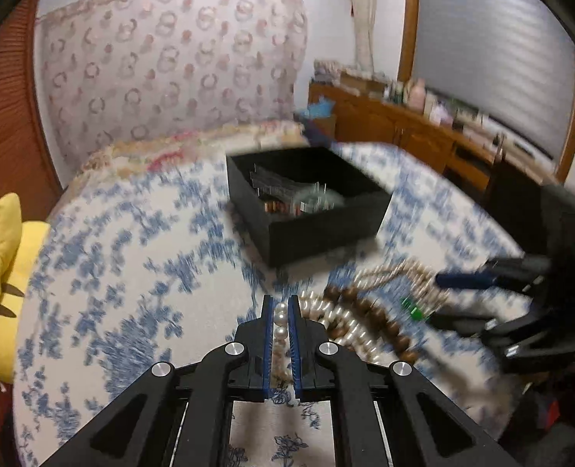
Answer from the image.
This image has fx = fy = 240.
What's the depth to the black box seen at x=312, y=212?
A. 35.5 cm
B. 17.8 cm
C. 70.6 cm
B
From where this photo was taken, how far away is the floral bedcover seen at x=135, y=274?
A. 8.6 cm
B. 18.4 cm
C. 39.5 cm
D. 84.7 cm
B
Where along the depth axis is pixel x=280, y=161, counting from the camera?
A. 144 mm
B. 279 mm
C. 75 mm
B
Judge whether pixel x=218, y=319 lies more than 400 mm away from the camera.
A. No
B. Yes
A
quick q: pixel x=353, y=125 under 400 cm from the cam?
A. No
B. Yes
B
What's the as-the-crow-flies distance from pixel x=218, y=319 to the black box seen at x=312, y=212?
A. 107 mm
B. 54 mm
A
